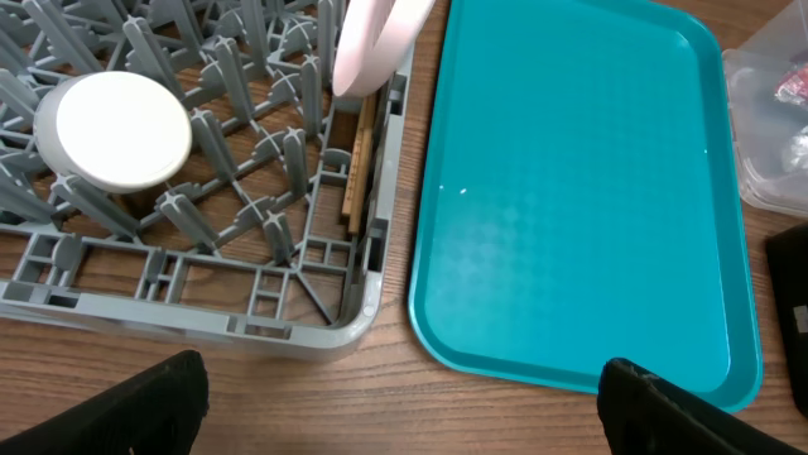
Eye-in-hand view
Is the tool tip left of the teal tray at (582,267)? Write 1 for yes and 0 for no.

1

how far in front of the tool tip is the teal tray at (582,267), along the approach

22.8 centimetres.

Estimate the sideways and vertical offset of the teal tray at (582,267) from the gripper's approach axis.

Right 15.1 centimetres, down 11.0 centimetres.

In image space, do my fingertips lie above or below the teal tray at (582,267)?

Below.

